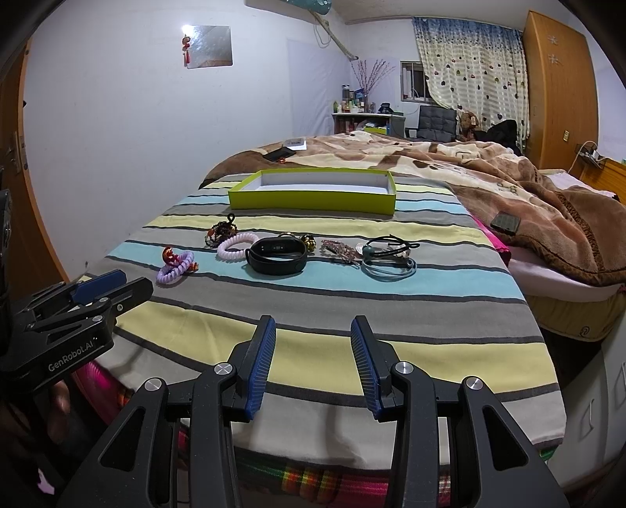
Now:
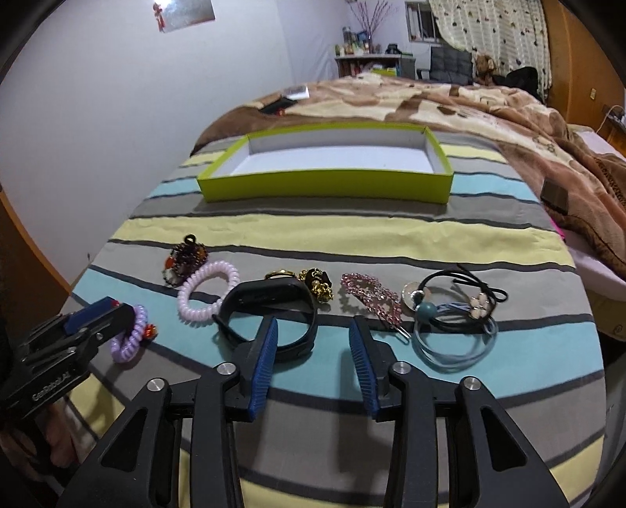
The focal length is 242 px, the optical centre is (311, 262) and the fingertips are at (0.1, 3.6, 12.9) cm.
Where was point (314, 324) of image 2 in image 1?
[304, 256]
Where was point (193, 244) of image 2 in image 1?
[229, 223]
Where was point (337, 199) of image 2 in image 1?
[321, 211]
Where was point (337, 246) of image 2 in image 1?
[319, 230]
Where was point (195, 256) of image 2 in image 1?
[229, 231]
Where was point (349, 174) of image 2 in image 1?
[329, 194]
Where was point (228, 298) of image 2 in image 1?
[254, 245]
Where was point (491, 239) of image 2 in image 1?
[419, 229]
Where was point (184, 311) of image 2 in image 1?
[223, 253]
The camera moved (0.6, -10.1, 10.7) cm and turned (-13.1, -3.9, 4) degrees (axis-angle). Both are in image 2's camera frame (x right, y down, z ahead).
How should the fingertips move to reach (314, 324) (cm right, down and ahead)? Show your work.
Same point in image 1: (304, 256)
Lens distortion: small
Corrected for the turn = (304, 256) rotated by (13.1, 3.9, -4) degrees = (318, 199)
Parallax in y = 199 − 324 = -125 px
Pixels from centre = 199 − 262 = -63 px
Depth = (focal length × move down − pixels from centre × move ahead) / parallax = (242 × (-10.1) − (-63) × 10.7) / (-125) = (-2444.2 − (-674.1)) / (-125) = -1770.1 / (-125) = 14.2 cm
Right of the camera = (x − centre x) × depth / focal length = (314 − 311) × 14.2 / 242 = 0.2 cm
Down from the camera = (y − centre y) × depth / focal length = (324 − 262) × 14.2 / 242 = 3.6 cm
From the fingertips = (right, down, depth) − fingertips = (0.2, 3.6, 14.2) − (0.1, 3.6, 12.9) = (0.1, 0.0, 1.3) cm
Would the fingertips close on that exact spot? maybe
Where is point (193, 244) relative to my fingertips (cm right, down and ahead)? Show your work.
Same point in image 1: (229, 223)
Lens distortion: small
Corrected for the turn = (229, 223) rotated by (13.1, 3.9, -4) degrees = (238, 170)
Parallax in y = 170 − 244 = -74 px
Pixels from centre = 170 − 262 = -92 px
Depth = (focal length × move down − pixels from centre × move ahead) / parallax = (242 × (-10.1) − (-92) × 10.7) / (-74) = (-2444.2 − (-984.4)) / (-74) = -1459.8 / (-74) = 19.7 cm
Right of the camera ≈ -10.5 cm
Down from the camera ≈ -1.7 cm
From the fingertips = (right, down, depth) − fingertips = (-10.5, -1.7, 19.7) − (0.1, 3.6, 12.9) = (-10.6, -5.3, 6.8) cm
Would the fingertips close on that exact spot? no
